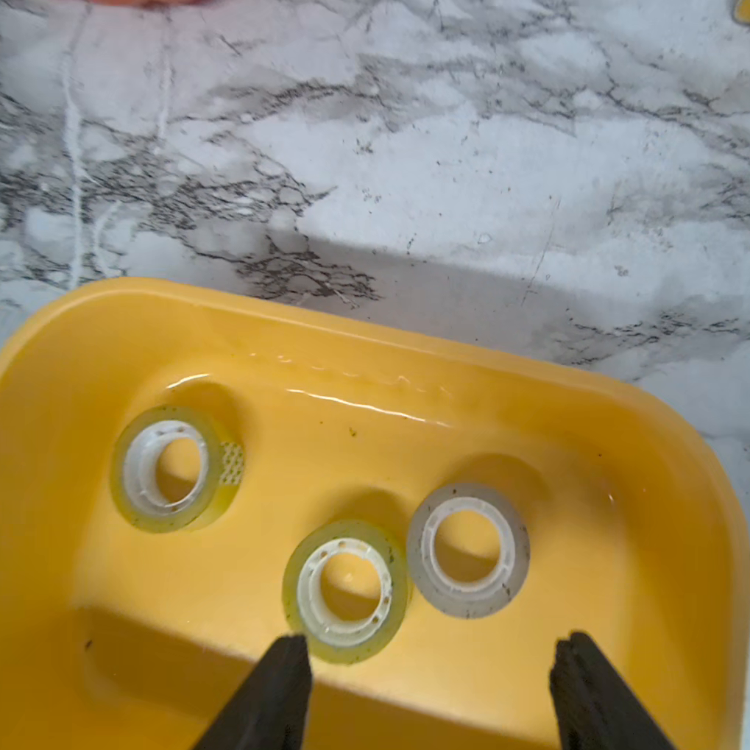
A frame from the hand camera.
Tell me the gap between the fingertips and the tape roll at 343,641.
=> 10.1 centimeters away.
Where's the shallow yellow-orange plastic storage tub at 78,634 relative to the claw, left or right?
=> That's left.
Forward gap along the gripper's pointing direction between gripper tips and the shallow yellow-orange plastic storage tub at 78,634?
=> Looks like 7.6 centimeters.
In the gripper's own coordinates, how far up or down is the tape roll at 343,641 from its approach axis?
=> For the arm to point straight at the tape roll at 343,641, its up/down shift in the gripper's own frame is 7.1 centimeters down.
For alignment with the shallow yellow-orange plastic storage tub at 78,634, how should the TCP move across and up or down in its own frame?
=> It's 14.7 centimeters to the left and 8.5 centimeters down in the gripper's frame.
